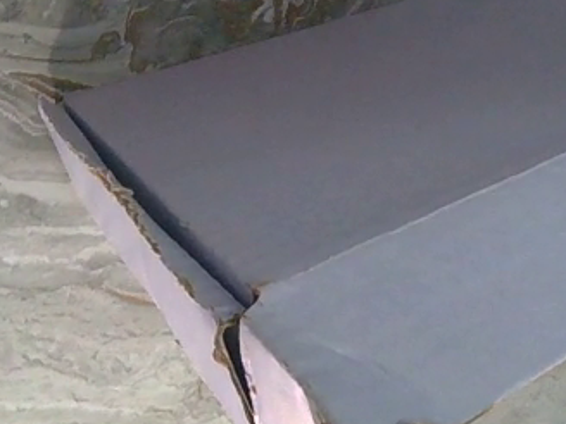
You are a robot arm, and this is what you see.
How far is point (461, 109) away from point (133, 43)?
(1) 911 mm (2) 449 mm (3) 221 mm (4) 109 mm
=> 4
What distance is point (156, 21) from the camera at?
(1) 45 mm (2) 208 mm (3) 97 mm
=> 2
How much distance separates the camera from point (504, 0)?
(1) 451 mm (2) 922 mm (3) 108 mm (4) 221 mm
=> 4
